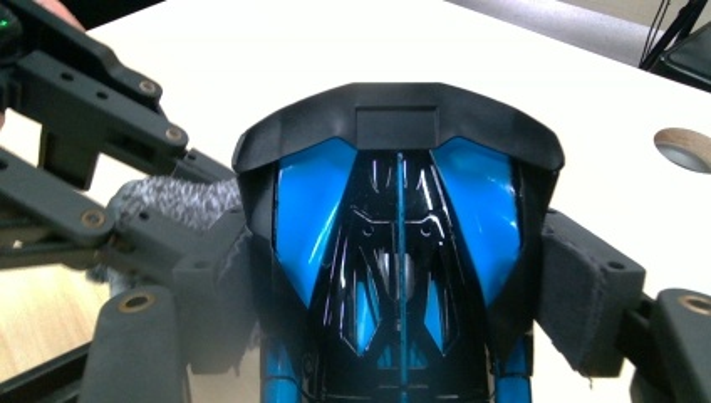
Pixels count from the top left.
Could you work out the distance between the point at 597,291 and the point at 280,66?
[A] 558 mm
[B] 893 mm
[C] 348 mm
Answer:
[C] 348 mm
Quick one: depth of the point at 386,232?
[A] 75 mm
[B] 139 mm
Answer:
[A] 75 mm
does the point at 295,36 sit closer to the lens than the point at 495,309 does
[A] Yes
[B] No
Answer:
[B] No
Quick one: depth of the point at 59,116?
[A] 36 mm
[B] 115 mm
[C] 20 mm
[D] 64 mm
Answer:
[B] 115 mm
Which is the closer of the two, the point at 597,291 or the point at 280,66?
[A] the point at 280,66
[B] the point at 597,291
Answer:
[B] the point at 597,291
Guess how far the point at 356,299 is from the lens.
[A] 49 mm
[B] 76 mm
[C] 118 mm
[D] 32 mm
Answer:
[B] 76 mm
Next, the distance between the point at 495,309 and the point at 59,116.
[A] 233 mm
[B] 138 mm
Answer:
[B] 138 mm
